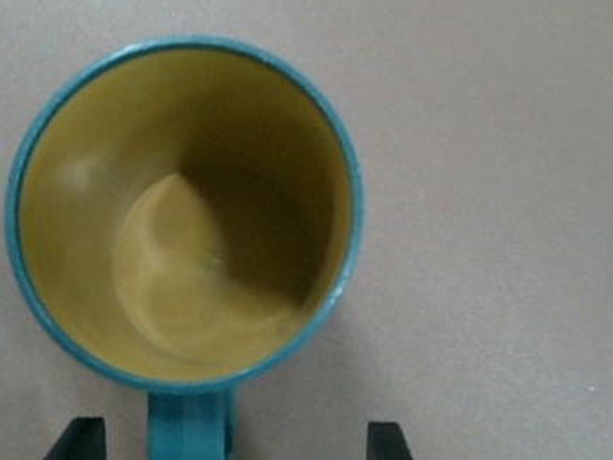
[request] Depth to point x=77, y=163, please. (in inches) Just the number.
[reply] 7.2
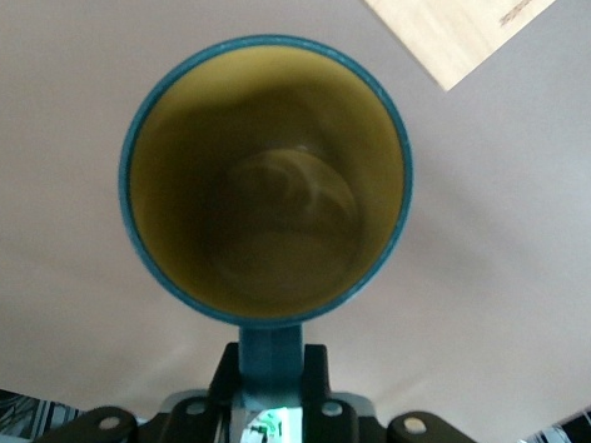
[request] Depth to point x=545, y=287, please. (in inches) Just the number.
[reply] 33.3
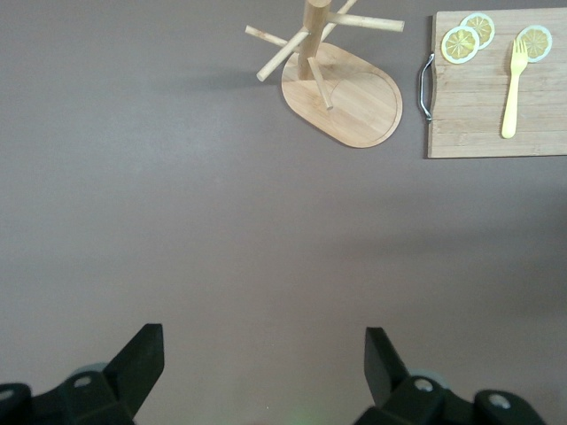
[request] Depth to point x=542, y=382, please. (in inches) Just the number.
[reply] 26.6
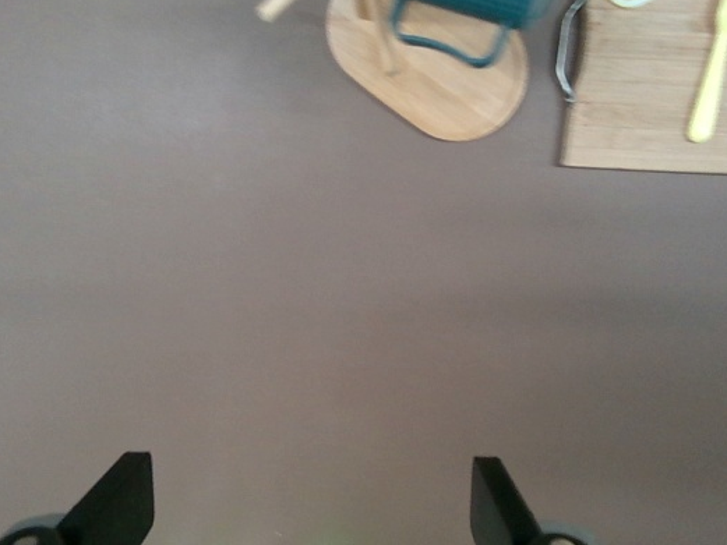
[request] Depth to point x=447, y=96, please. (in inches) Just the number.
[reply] 22.6
